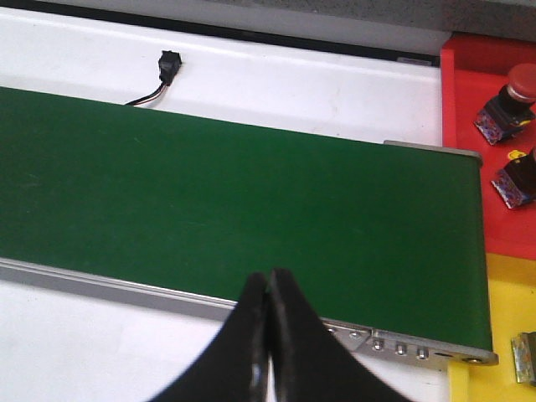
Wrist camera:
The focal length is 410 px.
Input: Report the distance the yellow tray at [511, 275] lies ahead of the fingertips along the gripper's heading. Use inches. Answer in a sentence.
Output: The remaining forward travel before the fingers are even with the yellow tray at [511, 275] is 7.8 in.
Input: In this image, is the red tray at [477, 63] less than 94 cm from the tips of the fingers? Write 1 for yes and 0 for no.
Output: 1
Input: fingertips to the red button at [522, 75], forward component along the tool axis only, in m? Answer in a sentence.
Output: The axial distance from the jaws to the red button at [522, 75] is 0.278 m.
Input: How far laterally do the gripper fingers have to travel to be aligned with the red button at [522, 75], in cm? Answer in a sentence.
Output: The side offset from the fingertips to the red button at [522, 75] works out to 21.8 cm right.
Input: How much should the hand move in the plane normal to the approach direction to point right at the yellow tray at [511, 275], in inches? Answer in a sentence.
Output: The sideways and vertical offset from the gripper's axis to the yellow tray at [511, 275] is 7.8 in right and 4.5 in down.
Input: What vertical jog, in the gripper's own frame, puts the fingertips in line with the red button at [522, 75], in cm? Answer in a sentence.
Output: In the tool frame, the vertical correction needed to align with the red button at [522, 75] is 3.8 cm up.
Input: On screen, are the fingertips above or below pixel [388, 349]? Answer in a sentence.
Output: The fingertips appear above pixel [388, 349] in the picture.
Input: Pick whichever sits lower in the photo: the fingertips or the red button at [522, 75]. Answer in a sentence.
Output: The fingertips are lower in the photo.
